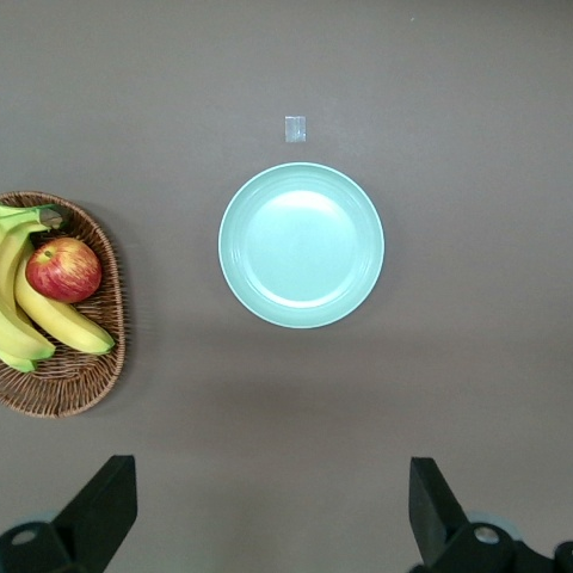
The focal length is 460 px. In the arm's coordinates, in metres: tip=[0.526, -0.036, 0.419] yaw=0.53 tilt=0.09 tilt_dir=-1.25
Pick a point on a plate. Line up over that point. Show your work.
Plate: at (301, 245)
Spot straight below the gripper: (301, 283)
Error right in the image ≈ 0.001 m
Error up in the image ≈ 0.047 m
Image right, in the arm's axes = (cos(yaw), sin(yaw)) = (cos(0.53), sin(0.53)) = (0.863, 0.506)
Image up, in the arm's axes = (-sin(yaw), cos(yaw)) = (-0.506, 0.863)
Move = error right * image right + error up * image up = 0.001 * (0.863, 0.506) + 0.047 * (-0.506, 0.863) = (-0.023, 0.041) m
Goal = tip + move = (0.526, -0.036) + (-0.023, 0.041) = (0.503, 0.005) m
Length of the move = sqrt((-0.023)^2 + 0.041^2) = 0.047 m
Already lined up (within 0.02 m)? 0.047 >= 0.02, so no
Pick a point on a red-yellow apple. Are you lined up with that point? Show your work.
Red-yellow apple: at (65, 273)
Spot straight below the gripper: (301, 283)
Error right in the image ≈ -0.258 m
Error up in the image ≈ 0.026 m
Image right, in the arm's axes = (cos(yaw), sin(yaw)) = (cos(0.53), sin(0.53)) = (0.863, 0.506)
Image up, in the arm's axes = (-sin(yaw), cos(yaw)) = (-0.506, 0.863)
Move = error right * image right + error up * image up = -0.258 * (0.863, 0.506) + 0.026 * (-0.506, 0.863) = (-0.236, -0.108) m
Goal = tip + move = (0.526, -0.036) + (-0.236, -0.108) = (0.290, -0.144) m
Length of the move = sqrt((-0.236)^2 + (-0.108)^2) = 0.260 m
Lined up (within 0.02 m)? 0.260 >= 0.02, so no
